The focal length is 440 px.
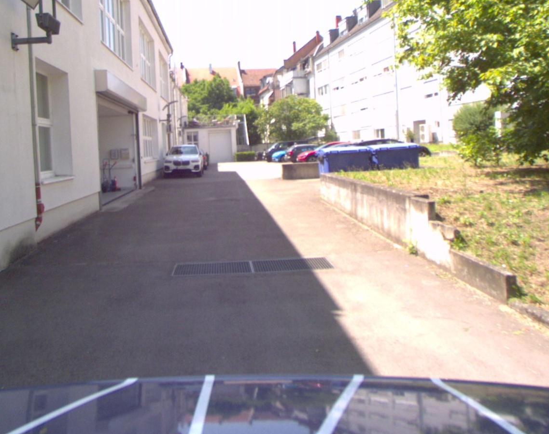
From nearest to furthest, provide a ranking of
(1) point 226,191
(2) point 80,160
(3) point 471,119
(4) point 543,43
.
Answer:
(4) point 543,43
(2) point 80,160
(1) point 226,191
(3) point 471,119

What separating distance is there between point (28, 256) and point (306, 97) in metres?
50.2

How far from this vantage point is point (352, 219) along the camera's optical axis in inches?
354

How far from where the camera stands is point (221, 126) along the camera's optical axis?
46.1 metres

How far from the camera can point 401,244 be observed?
6710mm

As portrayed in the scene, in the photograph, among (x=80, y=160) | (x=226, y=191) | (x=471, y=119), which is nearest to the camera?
(x=80, y=160)

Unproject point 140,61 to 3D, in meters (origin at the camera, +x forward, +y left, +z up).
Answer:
(18.92, 6.21, 7.14)

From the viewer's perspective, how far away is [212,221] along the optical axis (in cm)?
984

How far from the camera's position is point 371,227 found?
26.1ft

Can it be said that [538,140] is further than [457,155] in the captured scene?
No

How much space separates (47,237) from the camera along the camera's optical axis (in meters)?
7.85

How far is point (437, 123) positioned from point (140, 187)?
24.9 meters

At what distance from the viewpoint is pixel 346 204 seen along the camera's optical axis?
30.7 ft

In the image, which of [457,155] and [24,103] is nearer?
[24,103]

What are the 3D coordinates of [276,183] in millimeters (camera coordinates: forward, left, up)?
(17390, 6, 1317)

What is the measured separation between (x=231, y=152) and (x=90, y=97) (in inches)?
1472

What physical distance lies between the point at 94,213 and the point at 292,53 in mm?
65787

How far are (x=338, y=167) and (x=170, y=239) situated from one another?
5289 mm

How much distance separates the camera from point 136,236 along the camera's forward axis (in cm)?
862

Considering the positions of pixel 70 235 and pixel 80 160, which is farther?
pixel 80 160

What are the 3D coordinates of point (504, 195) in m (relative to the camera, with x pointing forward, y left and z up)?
(7.05, -3.32, 0.36)

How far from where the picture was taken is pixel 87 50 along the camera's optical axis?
10.2 metres

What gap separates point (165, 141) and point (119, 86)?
46.3 ft
